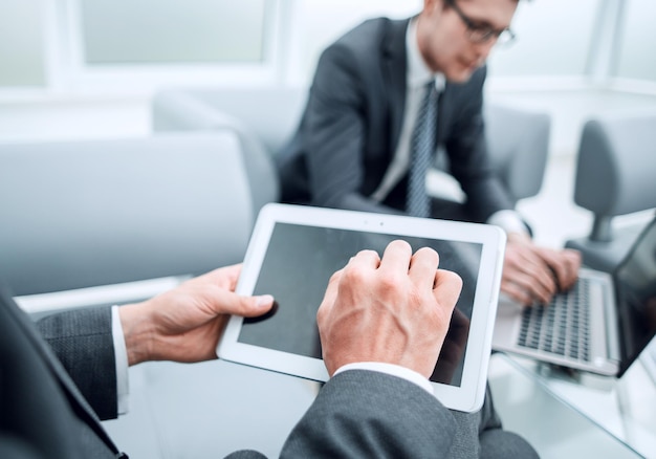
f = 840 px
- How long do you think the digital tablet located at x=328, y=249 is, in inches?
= 10.7
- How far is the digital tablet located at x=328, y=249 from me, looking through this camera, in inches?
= 36.6
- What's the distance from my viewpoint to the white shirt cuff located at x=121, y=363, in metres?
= 0.938
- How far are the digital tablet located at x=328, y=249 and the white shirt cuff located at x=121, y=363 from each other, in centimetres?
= 26.3
